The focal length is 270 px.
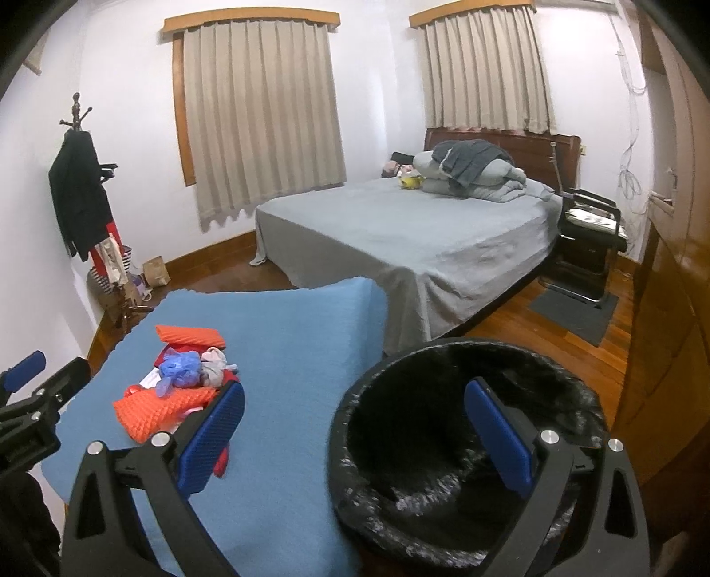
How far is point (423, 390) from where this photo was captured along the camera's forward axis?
0.388 m

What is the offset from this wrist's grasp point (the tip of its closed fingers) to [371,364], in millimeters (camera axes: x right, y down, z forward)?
(26, 71, 335)

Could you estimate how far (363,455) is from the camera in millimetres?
300

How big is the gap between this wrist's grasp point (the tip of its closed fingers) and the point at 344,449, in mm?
178

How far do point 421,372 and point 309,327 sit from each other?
220mm

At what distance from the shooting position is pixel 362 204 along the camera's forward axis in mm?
1590

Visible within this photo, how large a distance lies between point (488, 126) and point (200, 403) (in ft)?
9.729

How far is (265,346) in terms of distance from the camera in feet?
1.508

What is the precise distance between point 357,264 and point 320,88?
2423 millimetres

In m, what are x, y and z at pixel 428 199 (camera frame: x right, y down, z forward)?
(0.469, -0.662, 1.636)

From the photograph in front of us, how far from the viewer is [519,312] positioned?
128.2 centimetres

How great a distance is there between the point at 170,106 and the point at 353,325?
2642 millimetres

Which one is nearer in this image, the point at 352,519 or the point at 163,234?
the point at 352,519

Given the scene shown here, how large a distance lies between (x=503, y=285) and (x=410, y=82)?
2.970m

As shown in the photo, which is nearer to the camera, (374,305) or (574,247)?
(374,305)

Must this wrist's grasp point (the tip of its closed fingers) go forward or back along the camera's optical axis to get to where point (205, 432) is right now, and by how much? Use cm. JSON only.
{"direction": "back", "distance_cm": 5.0}

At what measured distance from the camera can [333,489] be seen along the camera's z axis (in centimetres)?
22.6

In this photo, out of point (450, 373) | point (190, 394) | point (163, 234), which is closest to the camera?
point (190, 394)

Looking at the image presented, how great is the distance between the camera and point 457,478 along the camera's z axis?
35.7 cm

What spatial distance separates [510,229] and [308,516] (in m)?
1.353

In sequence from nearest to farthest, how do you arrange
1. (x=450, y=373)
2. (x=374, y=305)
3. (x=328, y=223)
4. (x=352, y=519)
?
(x=352, y=519) → (x=450, y=373) → (x=374, y=305) → (x=328, y=223)

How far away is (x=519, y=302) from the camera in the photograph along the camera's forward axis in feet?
4.425

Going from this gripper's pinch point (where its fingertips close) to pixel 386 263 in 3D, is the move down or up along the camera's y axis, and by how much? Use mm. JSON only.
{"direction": "up", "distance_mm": 162}

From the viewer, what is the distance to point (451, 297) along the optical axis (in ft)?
3.090

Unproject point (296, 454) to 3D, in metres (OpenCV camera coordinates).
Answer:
(-0.070, 0.179, 0.279)

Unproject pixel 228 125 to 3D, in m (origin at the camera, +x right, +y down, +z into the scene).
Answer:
(-1.159, -1.611, 1.898)

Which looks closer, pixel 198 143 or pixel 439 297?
pixel 439 297
